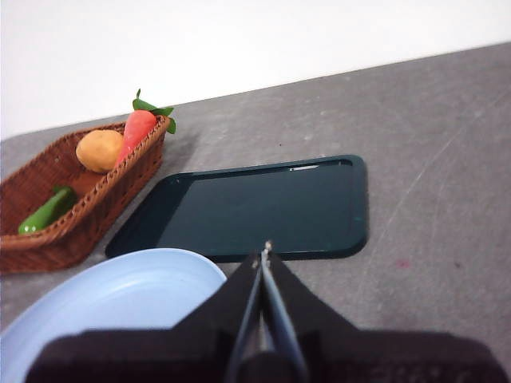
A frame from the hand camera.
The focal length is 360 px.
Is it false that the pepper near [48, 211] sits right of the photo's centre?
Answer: Yes.
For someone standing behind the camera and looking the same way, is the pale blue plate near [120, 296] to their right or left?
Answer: Left.
